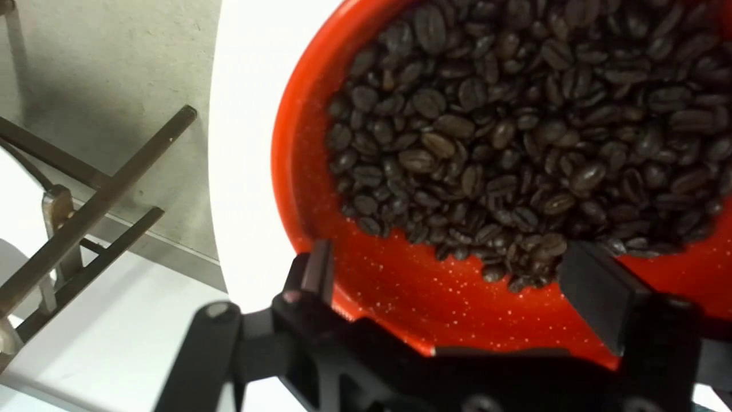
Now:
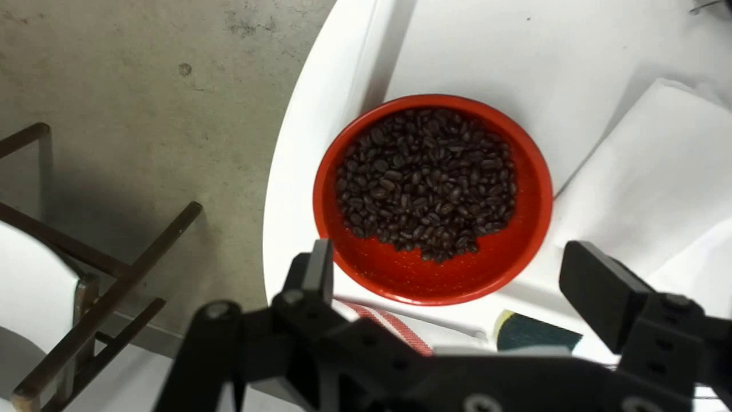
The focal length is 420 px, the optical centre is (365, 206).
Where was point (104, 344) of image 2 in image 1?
[95, 254]
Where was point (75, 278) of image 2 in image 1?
[41, 189]
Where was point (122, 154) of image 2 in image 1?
[102, 41]
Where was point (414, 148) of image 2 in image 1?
[511, 67]
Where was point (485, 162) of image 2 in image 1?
[685, 116]
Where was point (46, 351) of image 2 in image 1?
[30, 260]
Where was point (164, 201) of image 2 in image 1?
[155, 102]
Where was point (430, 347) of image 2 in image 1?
hidden
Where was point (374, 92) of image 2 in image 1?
out of view
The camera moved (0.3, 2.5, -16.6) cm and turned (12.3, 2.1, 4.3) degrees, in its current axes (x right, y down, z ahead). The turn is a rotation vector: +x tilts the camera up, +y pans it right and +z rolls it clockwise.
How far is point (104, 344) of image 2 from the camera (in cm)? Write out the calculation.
In image 1: (95, 254)
Lens distortion: small
With the camera's turn undone = (95, 254) rotated by (-12.3, -2.1, -4.3) degrees = (65, 375)
Parallax in x = 65 - 104 = -39 px
Pixels from centre = 65 - 365 = -300 px
Depth = (focal length · move right - pixels from centre · move ahead) / parallax = (420 · 0.3 - (-300) · (-16.6)) / (-39) = (126 - 4980) / (-39) = -4854 / (-39) = 124.5 cm
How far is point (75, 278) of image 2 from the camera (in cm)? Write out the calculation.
In image 1: (41, 189)
Lens distortion: small
With the camera's turn undone = (41, 189) rotated by (-12.3, -2.1, -4.3) degrees = (11, 307)
Parallax in x = 11 - 75 = -64 px
Pixels from centre = 11 - 365 = -354 px
Depth = (focal length · move right - pixels from centre · move ahead) / parallax = (420 · 0.3 - (-354) · (-16.6)) / (-64) = (126 - 5876.4) / (-64) = -5750.4 / (-64) = 89.8 cm
